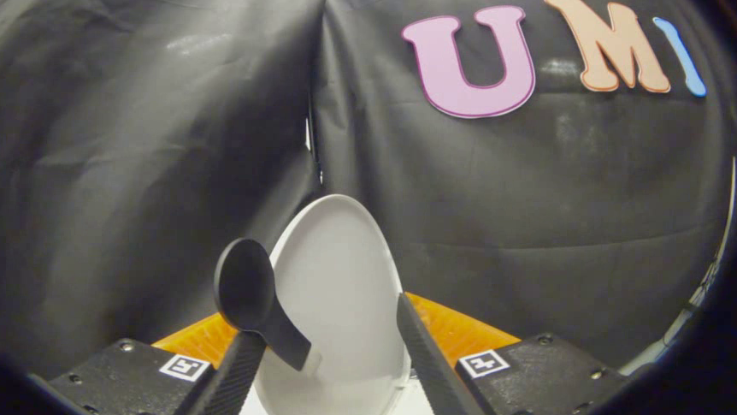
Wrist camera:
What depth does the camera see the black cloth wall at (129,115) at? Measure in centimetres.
25.9
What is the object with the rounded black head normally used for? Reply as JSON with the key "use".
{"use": "scooping or stirring food"}
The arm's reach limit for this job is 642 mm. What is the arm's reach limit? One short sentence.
The arm's reach limit is 642 mm.
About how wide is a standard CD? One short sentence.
A standard CD is about 12 cm across.
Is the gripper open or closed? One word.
Open
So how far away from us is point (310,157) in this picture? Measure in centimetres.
54.5
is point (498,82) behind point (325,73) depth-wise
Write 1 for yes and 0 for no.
0
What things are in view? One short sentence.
A black spoon, a white oval dish, gripper fingers, black cloth and the colourful letters U, M and I are in view.
